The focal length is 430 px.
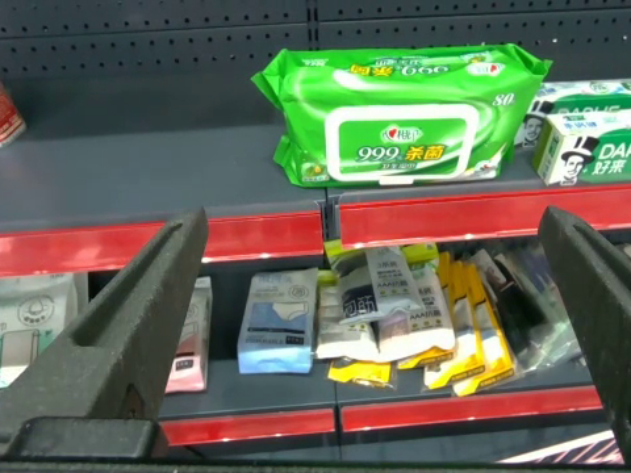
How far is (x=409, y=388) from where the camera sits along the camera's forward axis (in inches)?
25.39

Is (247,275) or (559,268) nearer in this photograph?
(559,268)

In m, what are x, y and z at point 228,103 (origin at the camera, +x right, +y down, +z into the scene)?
(-0.095, -0.147, 0.480)

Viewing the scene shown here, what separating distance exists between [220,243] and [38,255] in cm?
14.1

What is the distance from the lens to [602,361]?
0.09 metres

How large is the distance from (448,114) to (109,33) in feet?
1.47

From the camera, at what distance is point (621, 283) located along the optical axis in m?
0.09

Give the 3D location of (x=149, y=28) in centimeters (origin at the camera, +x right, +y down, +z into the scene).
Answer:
(-19.4, -24.5, 51.5)

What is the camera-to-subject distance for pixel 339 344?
66.5 cm

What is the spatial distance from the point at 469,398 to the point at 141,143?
53.9 centimetres

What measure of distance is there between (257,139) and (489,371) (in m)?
0.47

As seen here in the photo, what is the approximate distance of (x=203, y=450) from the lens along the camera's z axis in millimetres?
687

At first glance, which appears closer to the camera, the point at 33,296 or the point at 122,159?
the point at 122,159

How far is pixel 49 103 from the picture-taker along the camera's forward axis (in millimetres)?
508

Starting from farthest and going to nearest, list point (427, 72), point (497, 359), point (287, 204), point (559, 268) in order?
point (497, 359) → point (287, 204) → point (427, 72) → point (559, 268)

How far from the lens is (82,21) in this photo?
0.51m

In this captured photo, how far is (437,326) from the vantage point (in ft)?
2.10

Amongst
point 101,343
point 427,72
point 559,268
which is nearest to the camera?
point 101,343

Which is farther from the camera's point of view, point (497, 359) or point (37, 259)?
point (497, 359)

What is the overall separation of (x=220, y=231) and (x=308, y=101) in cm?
12.2

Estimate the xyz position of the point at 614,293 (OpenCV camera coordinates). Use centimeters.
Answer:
(6.3, 1.2, 8.8)

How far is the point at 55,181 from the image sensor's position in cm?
39.0

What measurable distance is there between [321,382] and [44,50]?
58.1cm
